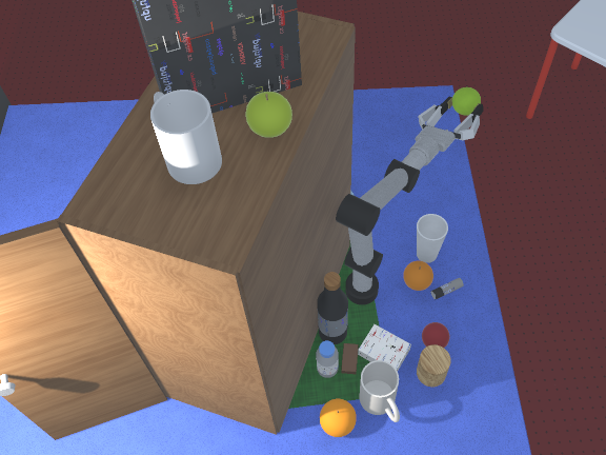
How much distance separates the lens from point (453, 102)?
1.58 metres

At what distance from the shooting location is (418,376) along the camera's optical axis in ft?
4.51

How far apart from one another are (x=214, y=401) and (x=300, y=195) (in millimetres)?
512

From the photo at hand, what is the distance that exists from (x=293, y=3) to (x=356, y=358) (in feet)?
2.58

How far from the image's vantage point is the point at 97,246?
0.87 meters

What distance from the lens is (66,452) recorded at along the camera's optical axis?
1338mm

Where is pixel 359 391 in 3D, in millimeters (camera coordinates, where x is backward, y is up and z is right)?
(-1372, -325, 112)

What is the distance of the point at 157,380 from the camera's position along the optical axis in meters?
1.31

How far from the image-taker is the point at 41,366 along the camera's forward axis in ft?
3.61

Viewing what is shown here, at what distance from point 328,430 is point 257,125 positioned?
0.67m

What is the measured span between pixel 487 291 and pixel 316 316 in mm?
389

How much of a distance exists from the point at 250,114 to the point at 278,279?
25.0 centimetres

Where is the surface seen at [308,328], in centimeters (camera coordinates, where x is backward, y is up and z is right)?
(-133.4, -19.4, 1.2)

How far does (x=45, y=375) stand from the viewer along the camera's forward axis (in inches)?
44.44

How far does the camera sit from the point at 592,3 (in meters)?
2.52

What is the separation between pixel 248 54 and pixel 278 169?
0.15 meters

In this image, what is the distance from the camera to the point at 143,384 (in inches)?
50.52

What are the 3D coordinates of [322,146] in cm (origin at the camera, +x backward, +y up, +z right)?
(-102.2, 12.1, 2.9)
